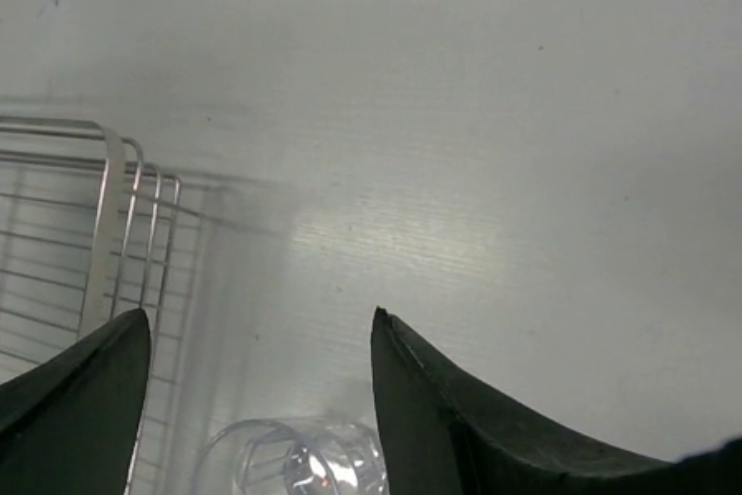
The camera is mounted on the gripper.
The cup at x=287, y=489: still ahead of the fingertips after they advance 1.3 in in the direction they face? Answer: yes
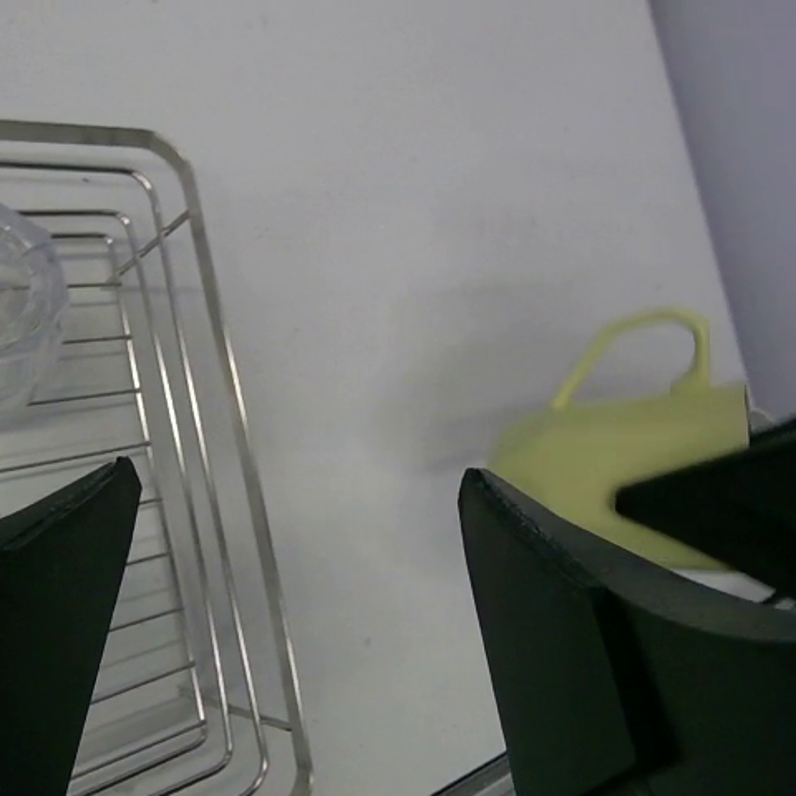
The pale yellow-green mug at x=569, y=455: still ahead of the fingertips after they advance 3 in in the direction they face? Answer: yes
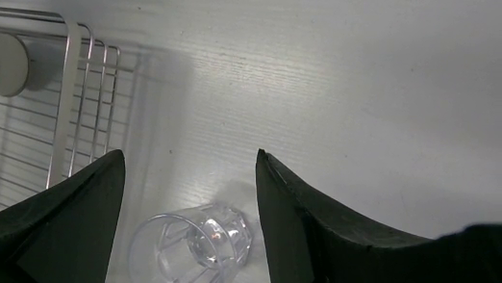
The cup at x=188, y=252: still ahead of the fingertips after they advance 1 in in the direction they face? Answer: yes
